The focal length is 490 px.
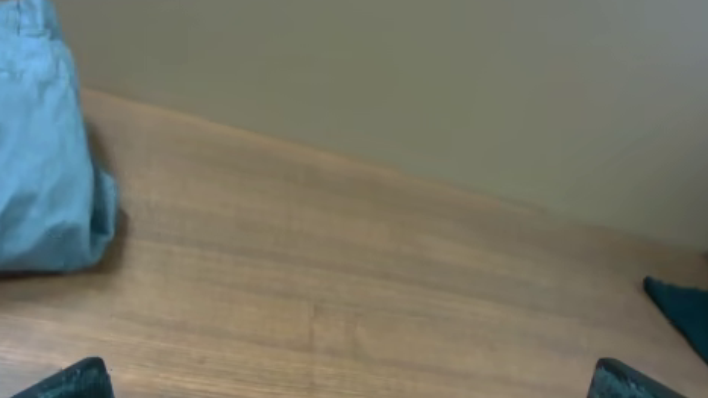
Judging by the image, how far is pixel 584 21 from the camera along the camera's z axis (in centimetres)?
55.6

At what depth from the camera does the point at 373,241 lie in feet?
1.656

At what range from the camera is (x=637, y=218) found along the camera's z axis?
742 millimetres

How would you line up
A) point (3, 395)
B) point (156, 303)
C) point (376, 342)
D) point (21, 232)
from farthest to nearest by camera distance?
point (376, 342) → point (156, 303) → point (21, 232) → point (3, 395)

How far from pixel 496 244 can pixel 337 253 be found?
221 mm

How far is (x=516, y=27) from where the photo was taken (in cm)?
55.6

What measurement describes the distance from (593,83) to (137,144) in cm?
53.2

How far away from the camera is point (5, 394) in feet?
0.860

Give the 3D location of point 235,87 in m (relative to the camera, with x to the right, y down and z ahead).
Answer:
(-0.138, -0.131, 0.576)

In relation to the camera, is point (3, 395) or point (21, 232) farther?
point (21, 232)

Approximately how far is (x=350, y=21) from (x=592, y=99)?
319 mm

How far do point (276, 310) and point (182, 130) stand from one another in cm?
27.6

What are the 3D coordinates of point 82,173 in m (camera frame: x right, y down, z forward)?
(-0.186, -0.018, 0.337)

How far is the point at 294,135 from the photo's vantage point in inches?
24.40

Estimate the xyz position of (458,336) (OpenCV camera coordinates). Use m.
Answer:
(0.092, 0.121, 0.429)

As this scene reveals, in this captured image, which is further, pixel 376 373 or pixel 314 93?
pixel 314 93

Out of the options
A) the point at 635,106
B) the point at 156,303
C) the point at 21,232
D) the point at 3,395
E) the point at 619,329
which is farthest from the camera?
the point at 635,106

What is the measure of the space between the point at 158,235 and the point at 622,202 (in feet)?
2.103

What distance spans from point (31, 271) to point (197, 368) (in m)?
0.134

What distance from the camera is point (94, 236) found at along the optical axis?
33.6 centimetres

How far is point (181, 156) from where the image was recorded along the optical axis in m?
0.512

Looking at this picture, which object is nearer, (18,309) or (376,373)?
(18,309)

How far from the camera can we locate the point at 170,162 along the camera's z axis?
497 mm
